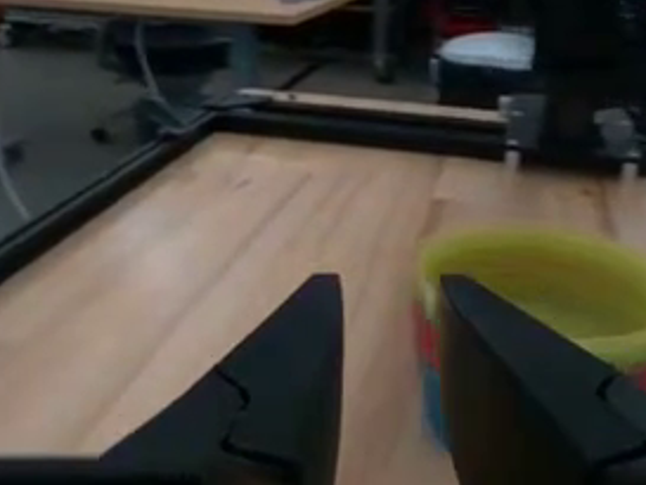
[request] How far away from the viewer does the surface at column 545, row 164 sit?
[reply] about 742 mm
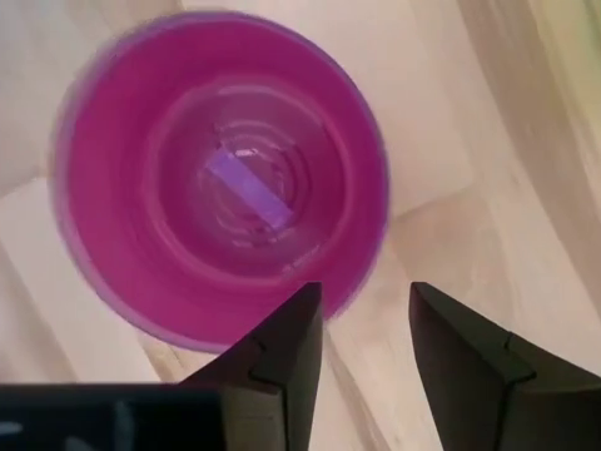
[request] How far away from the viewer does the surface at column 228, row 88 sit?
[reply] about 177 mm
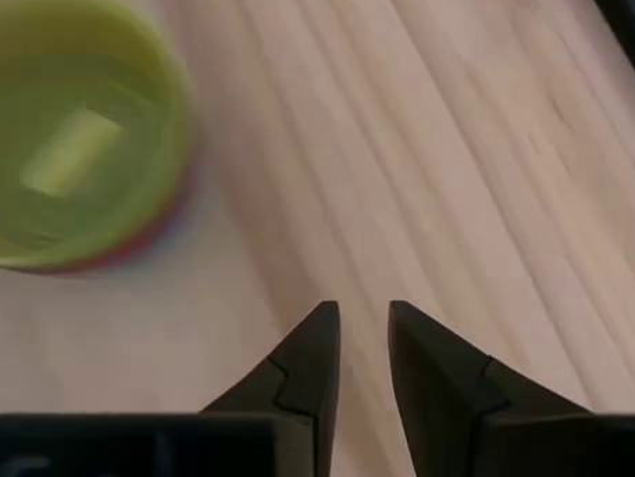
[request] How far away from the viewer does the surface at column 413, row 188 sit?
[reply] about 266 mm
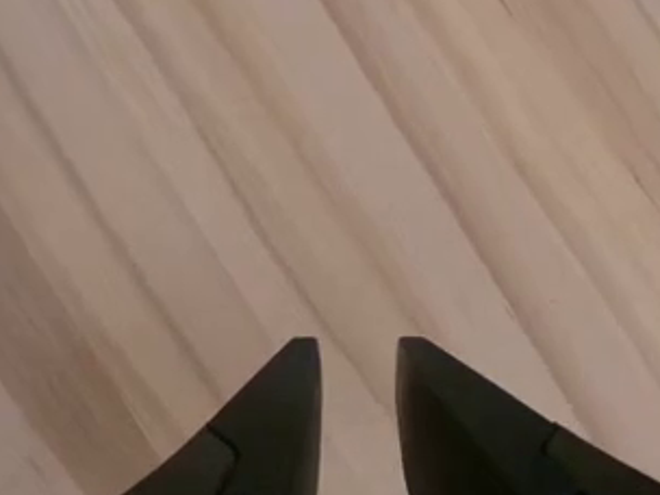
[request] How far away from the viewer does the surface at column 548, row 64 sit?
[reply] about 245 mm
